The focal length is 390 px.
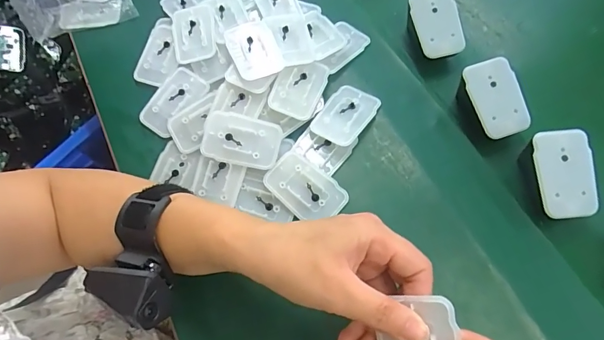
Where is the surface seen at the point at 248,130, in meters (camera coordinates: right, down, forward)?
(-0.048, -0.036, 0.347)

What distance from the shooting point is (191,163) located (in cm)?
35.8

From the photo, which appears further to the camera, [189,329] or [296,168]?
[296,168]

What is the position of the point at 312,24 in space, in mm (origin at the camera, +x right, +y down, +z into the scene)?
(10, -150, 400)

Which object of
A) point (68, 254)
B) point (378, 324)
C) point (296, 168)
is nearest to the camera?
point (378, 324)

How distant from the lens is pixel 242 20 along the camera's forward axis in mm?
400

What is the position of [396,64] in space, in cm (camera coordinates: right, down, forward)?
(9.3, -10.4, 38.5)

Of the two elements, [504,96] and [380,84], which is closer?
[504,96]

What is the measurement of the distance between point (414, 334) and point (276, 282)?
0.263ft

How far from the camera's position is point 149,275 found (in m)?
0.245

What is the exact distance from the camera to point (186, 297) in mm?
286

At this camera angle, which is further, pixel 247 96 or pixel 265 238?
pixel 247 96

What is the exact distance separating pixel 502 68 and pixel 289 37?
198 mm

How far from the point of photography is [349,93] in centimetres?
37.4

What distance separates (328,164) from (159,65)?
0.204m

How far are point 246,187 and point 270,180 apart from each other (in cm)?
2.3

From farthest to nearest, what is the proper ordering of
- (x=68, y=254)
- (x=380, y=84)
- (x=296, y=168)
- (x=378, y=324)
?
(x=380, y=84), (x=296, y=168), (x=68, y=254), (x=378, y=324)

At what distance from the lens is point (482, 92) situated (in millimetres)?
342

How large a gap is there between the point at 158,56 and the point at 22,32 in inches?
12.39

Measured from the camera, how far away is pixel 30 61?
0.560m

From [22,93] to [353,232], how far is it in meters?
0.577

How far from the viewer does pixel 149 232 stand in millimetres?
254

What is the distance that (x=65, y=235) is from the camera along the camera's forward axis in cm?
27.6
